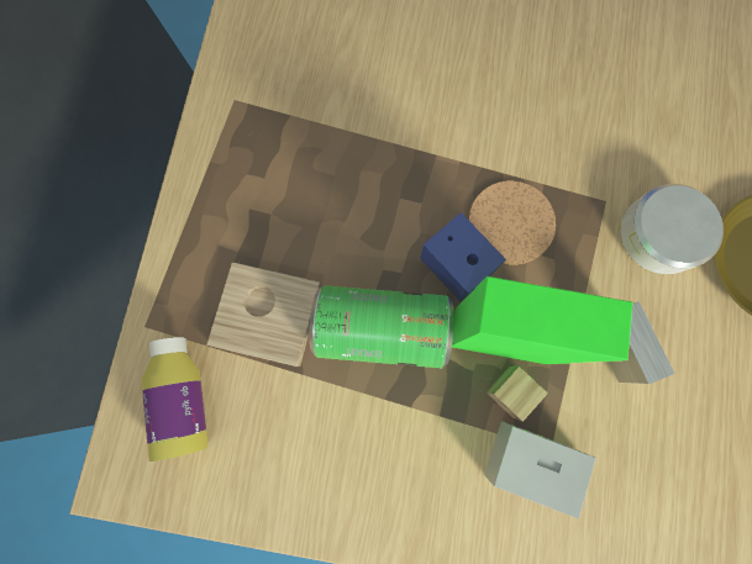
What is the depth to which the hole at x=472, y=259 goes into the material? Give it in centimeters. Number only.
1.8
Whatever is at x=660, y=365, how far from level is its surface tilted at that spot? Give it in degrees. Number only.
0
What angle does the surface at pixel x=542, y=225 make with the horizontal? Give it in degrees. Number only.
0
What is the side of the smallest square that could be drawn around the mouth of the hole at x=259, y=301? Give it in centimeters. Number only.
3.0
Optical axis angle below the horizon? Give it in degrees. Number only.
78
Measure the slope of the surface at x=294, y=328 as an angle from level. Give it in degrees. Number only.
0
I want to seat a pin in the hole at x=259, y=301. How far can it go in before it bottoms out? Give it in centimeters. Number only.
0.8
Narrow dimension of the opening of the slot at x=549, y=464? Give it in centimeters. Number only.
0.8
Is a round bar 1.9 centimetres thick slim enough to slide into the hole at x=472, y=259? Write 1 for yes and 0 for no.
0
